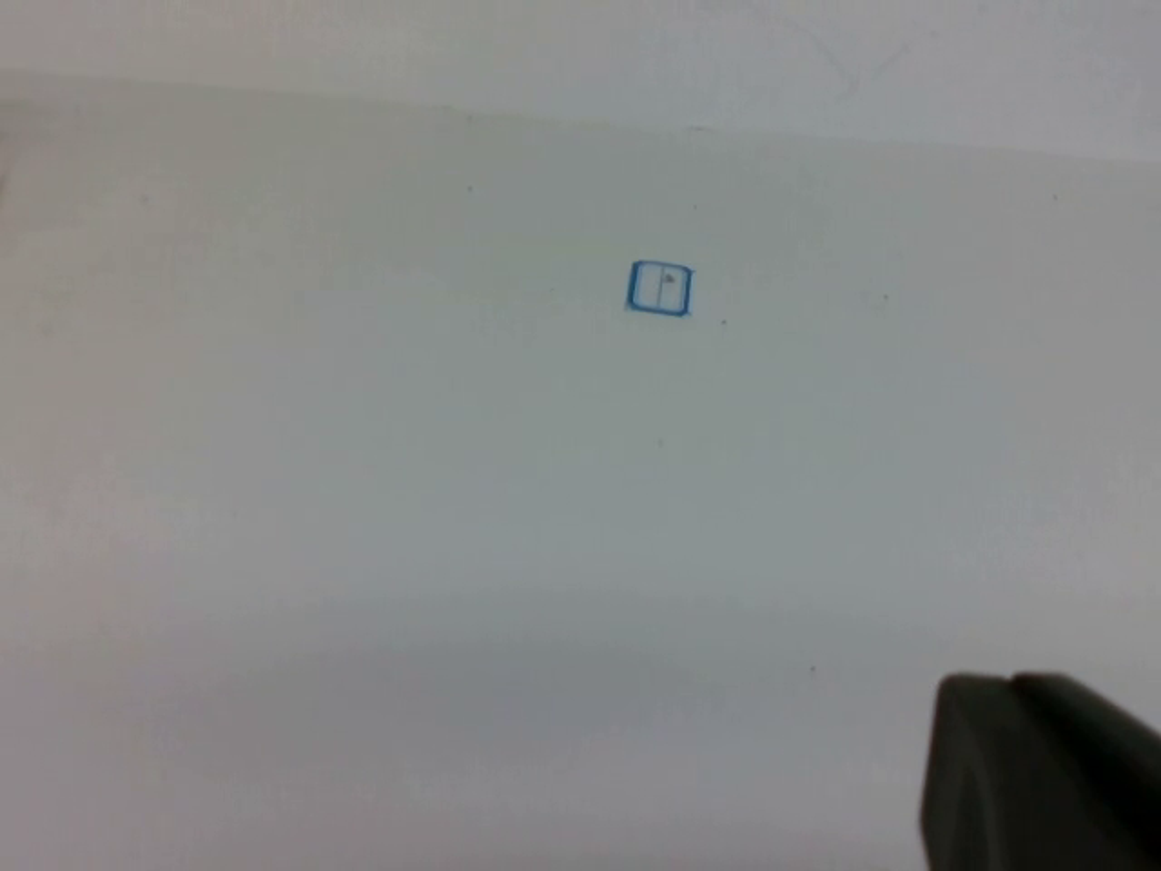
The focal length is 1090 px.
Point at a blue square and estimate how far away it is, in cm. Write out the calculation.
Location: (661, 289)
Opposite edges: (628, 284), (689, 292)
Size in the image = √((689 - 628)² + (292 - 284)²) = 62 px
Physical size ≈ 2.0 cm
Distance = focal length · physical size / size in the image = 1090 · 2.0 / 62 = 35.2 cm
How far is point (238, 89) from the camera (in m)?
0.42
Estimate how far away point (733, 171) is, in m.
0.42
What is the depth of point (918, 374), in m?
0.34
